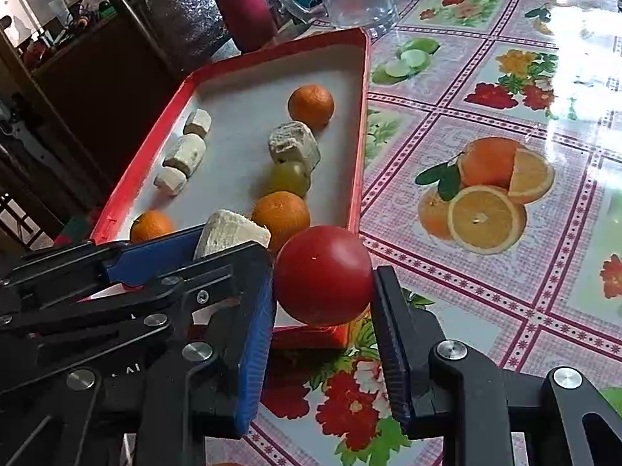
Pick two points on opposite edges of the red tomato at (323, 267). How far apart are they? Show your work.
Physical size ≈ 3.3 cm
Endpoints: (323, 225), (323, 328)
Size in pixels = 328 − 225 = 103 px
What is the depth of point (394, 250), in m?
0.21
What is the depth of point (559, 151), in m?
0.22
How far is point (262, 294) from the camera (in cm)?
10.1
